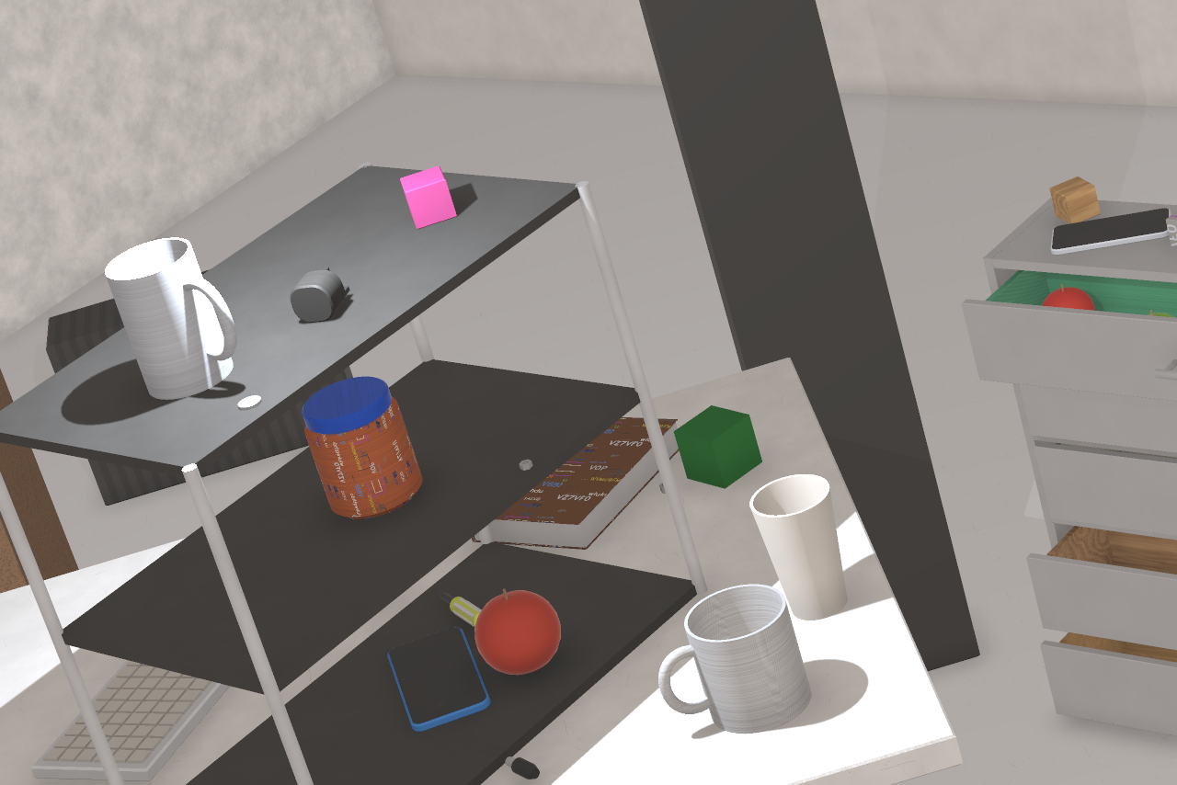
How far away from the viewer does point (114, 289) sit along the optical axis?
255.6 cm

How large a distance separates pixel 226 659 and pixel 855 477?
73.27 inches

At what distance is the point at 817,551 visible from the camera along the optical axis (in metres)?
2.800

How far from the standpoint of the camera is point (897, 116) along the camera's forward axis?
6.287m

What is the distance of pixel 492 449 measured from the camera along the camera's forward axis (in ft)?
9.239

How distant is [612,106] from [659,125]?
0.199 m

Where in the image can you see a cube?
[428,197]

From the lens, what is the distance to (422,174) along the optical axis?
109.28 inches

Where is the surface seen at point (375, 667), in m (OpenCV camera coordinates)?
(-0.195, 0.252, 2.949)

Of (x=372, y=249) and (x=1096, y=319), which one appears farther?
(x=1096, y=319)

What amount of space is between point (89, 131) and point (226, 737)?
3847 mm

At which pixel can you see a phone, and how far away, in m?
(438, 679), 2.883 m

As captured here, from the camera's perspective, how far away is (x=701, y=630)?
8.965ft

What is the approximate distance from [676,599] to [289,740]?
0.479m

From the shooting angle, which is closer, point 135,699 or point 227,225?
point 135,699

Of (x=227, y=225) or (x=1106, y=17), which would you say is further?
(x=227, y=225)

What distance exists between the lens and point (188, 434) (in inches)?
99.13

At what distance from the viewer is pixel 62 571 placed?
5.223 m

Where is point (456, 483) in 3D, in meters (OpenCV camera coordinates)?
(-0.114, 0.079, 2.776)
